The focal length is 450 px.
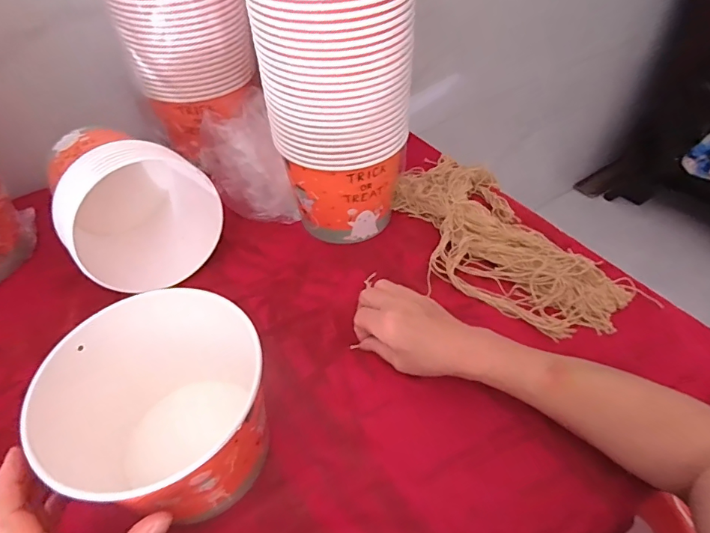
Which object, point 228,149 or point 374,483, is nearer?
point 374,483

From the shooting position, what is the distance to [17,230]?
0.590 m

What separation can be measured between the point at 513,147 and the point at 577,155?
0.258 meters

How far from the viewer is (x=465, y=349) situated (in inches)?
16.33

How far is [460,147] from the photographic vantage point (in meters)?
2.066

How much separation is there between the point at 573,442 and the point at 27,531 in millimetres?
413

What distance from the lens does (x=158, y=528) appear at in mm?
285

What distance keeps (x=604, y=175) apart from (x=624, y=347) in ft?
5.601

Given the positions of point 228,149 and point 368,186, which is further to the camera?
point 228,149

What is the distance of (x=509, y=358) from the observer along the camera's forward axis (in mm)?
403

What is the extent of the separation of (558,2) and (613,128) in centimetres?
52.3

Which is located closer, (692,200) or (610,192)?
(692,200)

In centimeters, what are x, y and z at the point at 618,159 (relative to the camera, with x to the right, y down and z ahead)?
(107.2, -43.8, 184.3)

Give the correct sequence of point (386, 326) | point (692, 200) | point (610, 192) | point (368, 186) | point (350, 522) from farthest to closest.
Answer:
point (610, 192) → point (692, 200) → point (368, 186) → point (386, 326) → point (350, 522)

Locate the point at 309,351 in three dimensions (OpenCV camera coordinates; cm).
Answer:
(-4.8, 9.1, 48.4)

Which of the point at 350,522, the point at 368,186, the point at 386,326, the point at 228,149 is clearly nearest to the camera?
the point at 350,522

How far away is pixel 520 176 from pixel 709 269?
782 mm

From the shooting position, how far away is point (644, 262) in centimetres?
186.6

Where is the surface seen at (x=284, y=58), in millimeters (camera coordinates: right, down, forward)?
(-71, -211, 460)

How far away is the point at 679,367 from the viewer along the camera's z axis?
468 millimetres

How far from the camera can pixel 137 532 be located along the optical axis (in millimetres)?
281

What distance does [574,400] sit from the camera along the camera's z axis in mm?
379

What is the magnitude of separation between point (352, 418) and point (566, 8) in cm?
177.0
